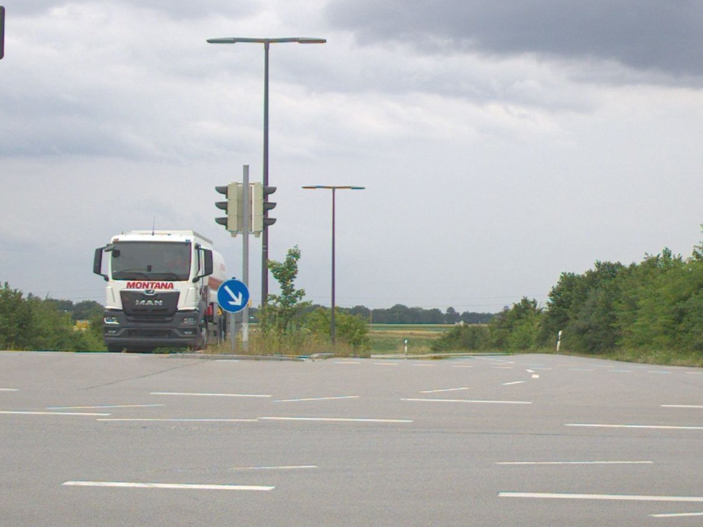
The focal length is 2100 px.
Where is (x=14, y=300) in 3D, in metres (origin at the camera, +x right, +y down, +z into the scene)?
(-12.04, 1.32, 75.41)

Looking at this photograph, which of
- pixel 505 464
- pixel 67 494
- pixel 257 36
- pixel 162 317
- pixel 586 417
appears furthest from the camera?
pixel 162 317

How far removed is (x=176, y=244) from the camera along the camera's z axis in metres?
54.1

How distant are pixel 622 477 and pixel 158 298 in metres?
37.2

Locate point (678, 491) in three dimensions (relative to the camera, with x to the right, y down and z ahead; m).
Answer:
(2.26, 1.56, 14.44)

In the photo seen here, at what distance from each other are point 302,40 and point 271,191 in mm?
6060

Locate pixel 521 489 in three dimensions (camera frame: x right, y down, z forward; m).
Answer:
(1.18, 1.56, 14.48)

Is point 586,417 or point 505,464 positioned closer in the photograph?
point 505,464

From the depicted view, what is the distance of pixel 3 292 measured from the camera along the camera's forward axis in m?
72.4

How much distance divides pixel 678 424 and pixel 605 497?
7202 mm

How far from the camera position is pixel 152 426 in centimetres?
1961

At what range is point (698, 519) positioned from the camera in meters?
12.9

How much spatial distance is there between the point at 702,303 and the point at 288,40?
13931mm

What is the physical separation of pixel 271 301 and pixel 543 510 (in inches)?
1058

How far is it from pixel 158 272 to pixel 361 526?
133ft

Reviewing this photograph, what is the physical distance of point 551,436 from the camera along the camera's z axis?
1923 centimetres

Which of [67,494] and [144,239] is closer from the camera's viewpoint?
[67,494]

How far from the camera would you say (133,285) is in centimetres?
5240

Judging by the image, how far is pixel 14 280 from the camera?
76626 mm

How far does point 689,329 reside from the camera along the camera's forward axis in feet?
177

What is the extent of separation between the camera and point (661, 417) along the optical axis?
2186cm

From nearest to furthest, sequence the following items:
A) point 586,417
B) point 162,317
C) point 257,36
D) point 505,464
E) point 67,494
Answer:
point 67,494 < point 505,464 < point 586,417 < point 257,36 < point 162,317
